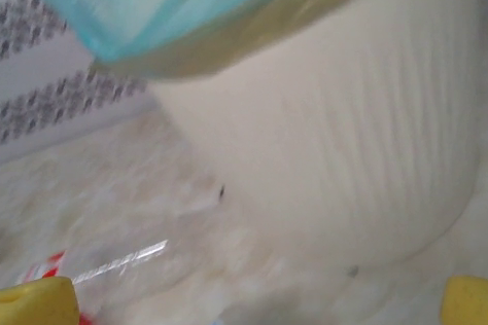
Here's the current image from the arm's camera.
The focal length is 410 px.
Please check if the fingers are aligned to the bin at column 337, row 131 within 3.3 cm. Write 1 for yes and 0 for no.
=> 0
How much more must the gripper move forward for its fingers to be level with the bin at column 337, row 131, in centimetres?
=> Around 13 cm
